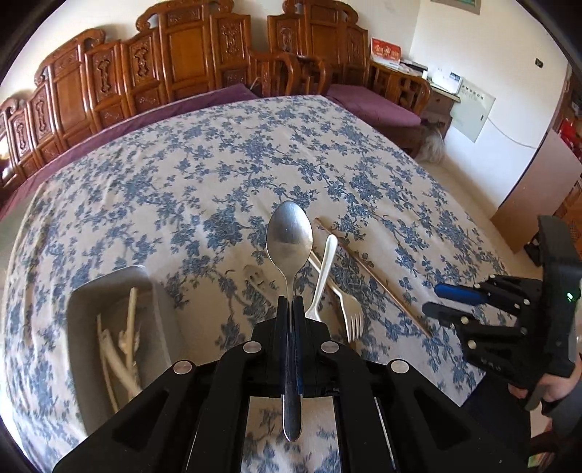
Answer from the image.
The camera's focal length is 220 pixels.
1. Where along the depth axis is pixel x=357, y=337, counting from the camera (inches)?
8.1 in
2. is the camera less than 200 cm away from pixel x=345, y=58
yes
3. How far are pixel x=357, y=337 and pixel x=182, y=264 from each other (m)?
0.209 m
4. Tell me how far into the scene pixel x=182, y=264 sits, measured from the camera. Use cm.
23.9 cm
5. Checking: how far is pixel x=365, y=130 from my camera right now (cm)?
47.8 cm
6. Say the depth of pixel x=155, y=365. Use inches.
6.7 in
